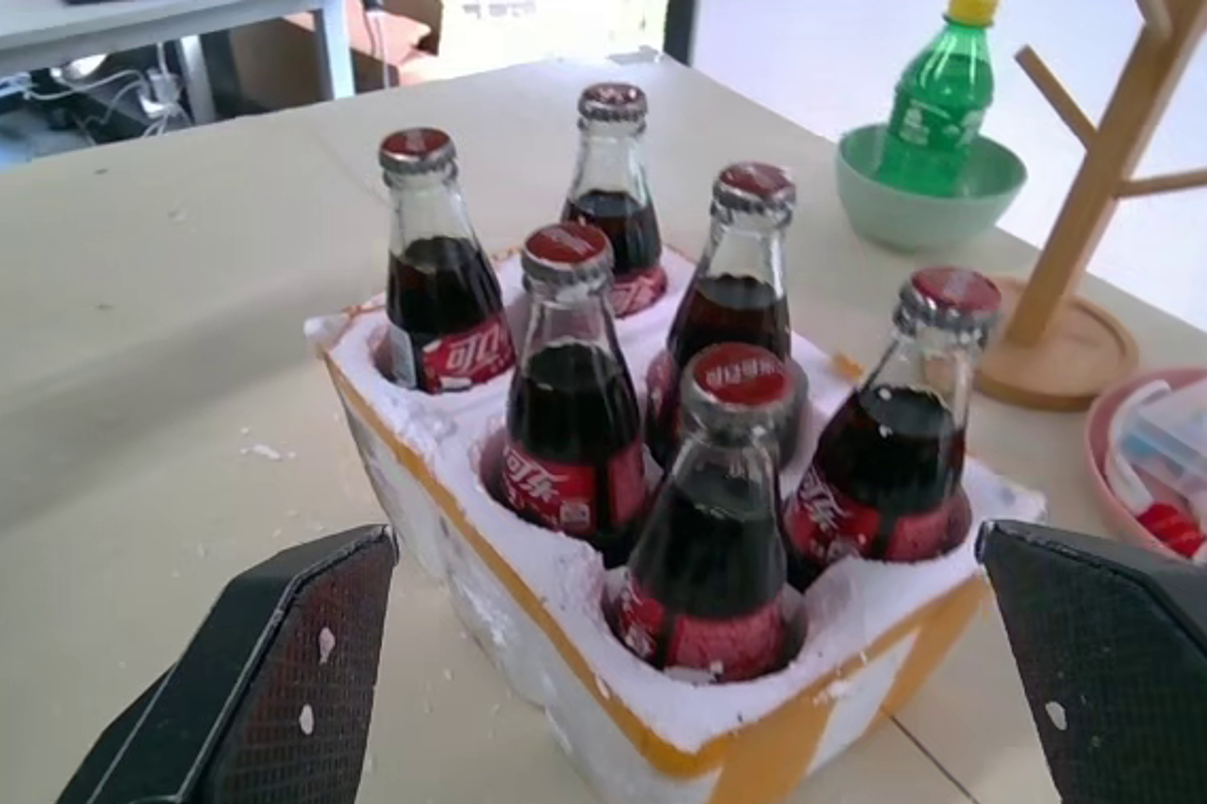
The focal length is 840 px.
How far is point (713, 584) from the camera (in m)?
0.232
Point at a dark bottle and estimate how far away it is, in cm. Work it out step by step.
Position in the image: (879, 497)
Edge pixels: (872, 557), (907, 282)
Apparent span = sqrt((907 - 872)^2 + (557 - 282)^2) = 277 px
True span: about 8.8 cm
Depth = focal length * true span / apparent span = 840 * 8.8 / 277 = 26.7 cm
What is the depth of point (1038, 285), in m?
0.509
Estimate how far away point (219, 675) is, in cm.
6.6
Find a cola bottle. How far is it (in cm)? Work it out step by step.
Position in the image: (450, 344)
Edge pixels: (445, 132), (445, 391)
Apparent span = 391 - 132 = 259 px
True span: about 9.6 cm
Depth = focal length * true span / apparent span = 840 * 9.6 / 259 = 31.1 cm
